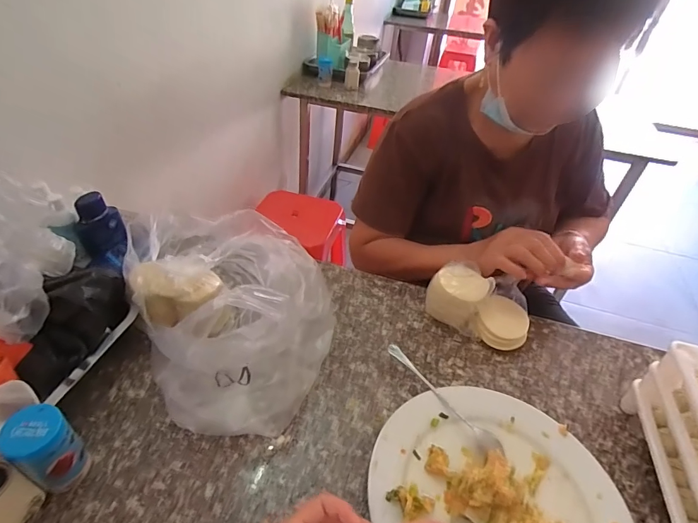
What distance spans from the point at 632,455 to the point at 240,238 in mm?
548

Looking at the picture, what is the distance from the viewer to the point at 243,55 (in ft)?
3.853

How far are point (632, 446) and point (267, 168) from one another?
51.08 inches

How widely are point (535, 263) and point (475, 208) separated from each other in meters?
0.187

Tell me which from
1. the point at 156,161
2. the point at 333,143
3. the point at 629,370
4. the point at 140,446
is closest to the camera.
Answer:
the point at 140,446

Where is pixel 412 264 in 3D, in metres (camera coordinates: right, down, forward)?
(0.105, 0.004, 0.684)

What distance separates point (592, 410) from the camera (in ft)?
1.687

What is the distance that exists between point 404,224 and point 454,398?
13.35 inches

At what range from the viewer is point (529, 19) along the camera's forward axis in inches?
18.89

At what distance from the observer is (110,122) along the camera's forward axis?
2.545 ft

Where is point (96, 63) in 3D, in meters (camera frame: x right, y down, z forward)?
(-0.470, -0.368, 0.705)

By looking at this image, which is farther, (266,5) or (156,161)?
(266,5)

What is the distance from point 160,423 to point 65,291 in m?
0.187

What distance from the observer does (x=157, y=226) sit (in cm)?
49.3

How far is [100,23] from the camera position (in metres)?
0.710

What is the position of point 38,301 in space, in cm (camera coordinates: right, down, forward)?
(-32.1, 4.2, 38.8)

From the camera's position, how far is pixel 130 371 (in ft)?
1.588

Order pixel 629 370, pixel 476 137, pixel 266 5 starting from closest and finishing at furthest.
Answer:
pixel 629 370
pixel 476 137
pixel 266 5

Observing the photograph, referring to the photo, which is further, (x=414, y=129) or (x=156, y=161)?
(x=156, y=161)

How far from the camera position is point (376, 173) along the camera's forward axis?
0.694 meters

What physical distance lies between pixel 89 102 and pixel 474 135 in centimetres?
68.5

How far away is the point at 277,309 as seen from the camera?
38.7 centimetres

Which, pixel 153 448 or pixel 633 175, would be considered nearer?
pixel 153 448
